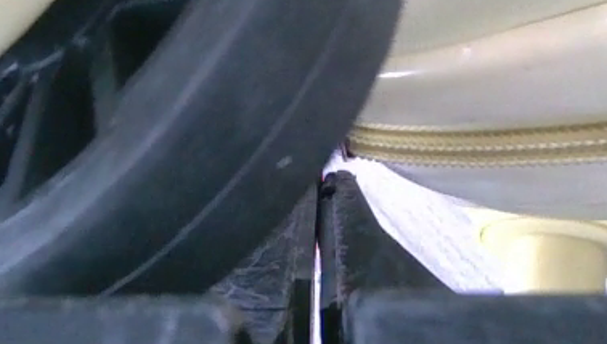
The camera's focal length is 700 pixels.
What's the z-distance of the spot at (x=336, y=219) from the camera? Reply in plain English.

That's 4.4 inches.

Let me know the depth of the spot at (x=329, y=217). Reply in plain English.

Looks like 4.4 inches.

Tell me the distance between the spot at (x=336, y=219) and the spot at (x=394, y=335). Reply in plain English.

The distance is about 3.0 inches.

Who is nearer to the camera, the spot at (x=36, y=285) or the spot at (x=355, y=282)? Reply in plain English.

Going with the spot at (x=36, y=285).

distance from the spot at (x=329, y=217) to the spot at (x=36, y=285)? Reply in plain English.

Around 2.5 inches.

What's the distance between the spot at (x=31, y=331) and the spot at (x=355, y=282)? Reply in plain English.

Around 2.1 inches, point to point.

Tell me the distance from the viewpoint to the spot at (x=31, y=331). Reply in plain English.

Its depth is about 1.4 inches.

